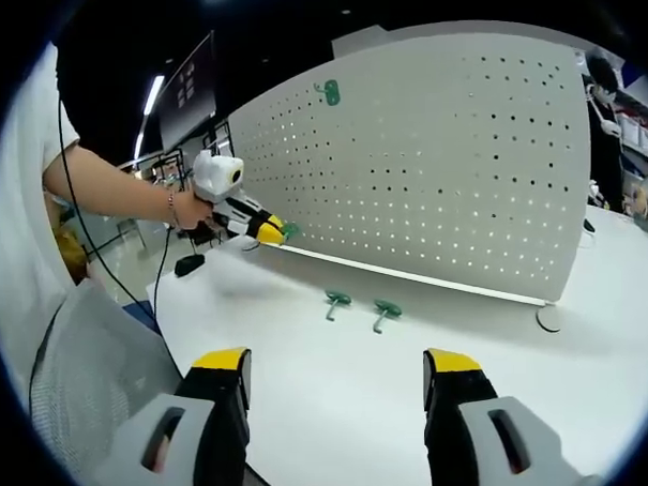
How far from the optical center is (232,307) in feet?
1.223

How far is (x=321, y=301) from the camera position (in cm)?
35.5

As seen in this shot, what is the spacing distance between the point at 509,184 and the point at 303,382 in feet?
1.122

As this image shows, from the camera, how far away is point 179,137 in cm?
75.5

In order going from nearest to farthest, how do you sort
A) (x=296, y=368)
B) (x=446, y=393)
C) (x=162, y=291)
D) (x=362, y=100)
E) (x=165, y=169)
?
(x=446, y=393) → (x=296, y=368) → (x=362, y=100) → (x=162, y=291) → (x=165, y=169)

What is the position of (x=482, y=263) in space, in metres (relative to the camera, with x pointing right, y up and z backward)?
(0.228, -0.030, -0.268)

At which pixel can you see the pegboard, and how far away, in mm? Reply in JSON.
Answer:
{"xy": [438, 164], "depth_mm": 258}

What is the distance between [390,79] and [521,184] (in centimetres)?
22.0

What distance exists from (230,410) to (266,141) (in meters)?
0.484

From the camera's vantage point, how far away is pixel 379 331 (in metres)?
0.272

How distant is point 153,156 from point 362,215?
20.466 ft

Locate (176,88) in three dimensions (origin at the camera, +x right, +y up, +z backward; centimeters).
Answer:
(-65.4, 67.5, -65.5)

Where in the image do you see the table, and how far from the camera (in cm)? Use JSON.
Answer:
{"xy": [330, 379], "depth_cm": 22.0}

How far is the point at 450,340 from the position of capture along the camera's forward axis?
22.9 cm

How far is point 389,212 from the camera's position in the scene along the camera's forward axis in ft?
1.114

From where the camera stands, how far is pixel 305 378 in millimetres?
226

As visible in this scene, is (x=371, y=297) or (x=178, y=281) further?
(x=178, y=281)

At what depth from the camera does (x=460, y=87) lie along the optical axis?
190mm

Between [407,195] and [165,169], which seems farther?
[165,169]
